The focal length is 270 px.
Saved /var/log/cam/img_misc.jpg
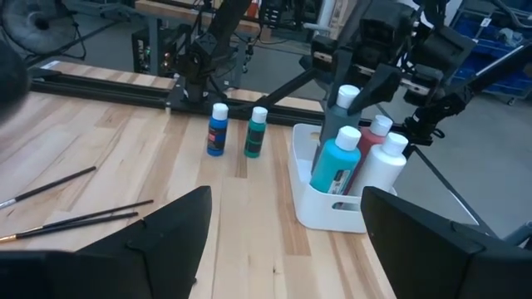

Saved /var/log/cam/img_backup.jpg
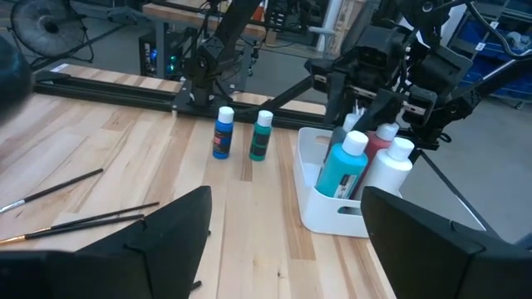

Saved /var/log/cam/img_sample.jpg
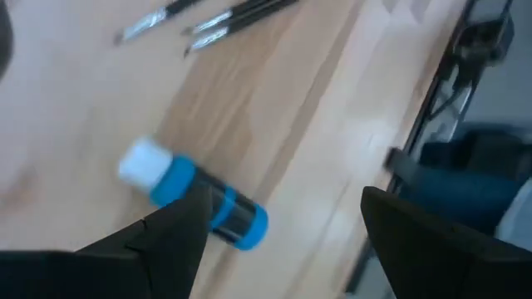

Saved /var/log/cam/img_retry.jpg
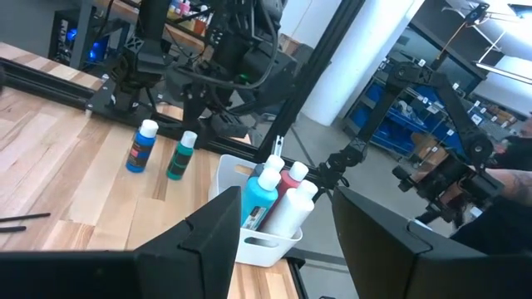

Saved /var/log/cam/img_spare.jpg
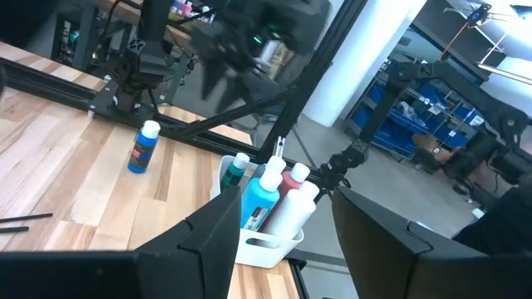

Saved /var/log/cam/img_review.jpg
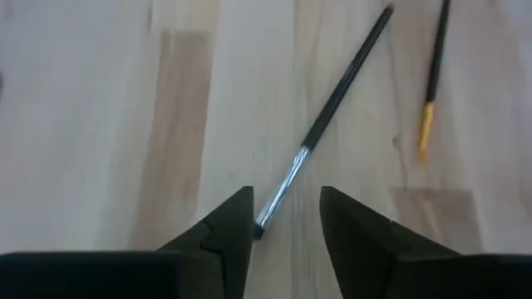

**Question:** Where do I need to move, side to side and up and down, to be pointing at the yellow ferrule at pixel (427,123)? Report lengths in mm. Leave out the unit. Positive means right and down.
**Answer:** (+73, -22)

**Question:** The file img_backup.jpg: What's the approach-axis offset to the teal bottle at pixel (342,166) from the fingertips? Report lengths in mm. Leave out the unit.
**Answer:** 224

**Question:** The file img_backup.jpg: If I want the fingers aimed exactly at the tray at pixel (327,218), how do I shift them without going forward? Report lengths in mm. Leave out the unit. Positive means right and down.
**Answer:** (+77, +169)

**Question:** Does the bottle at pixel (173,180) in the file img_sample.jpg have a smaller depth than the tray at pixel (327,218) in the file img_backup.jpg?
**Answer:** yes

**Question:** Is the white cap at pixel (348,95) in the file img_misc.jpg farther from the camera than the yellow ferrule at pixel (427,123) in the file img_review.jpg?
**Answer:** yes

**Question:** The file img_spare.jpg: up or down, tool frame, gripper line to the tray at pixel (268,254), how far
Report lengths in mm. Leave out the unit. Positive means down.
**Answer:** +249

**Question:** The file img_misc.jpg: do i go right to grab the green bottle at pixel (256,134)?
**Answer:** no

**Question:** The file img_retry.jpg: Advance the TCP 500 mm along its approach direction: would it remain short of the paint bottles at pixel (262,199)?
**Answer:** no

